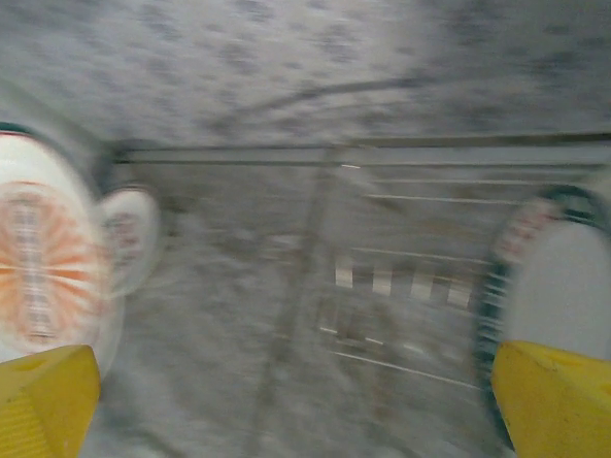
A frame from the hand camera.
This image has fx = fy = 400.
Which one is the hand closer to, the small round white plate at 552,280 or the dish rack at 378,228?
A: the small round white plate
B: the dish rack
A
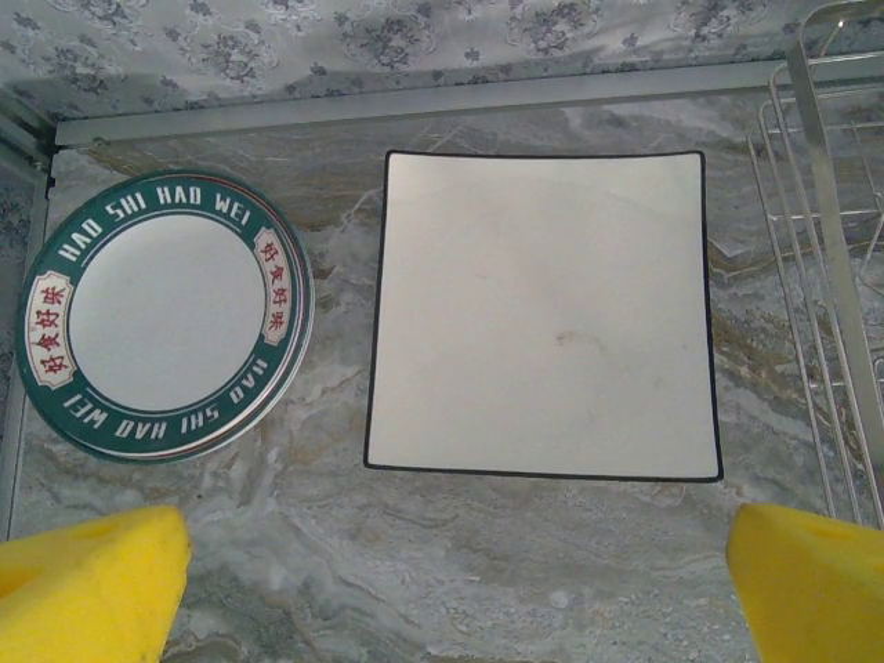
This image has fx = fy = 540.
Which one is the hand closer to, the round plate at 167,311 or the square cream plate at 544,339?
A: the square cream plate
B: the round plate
A
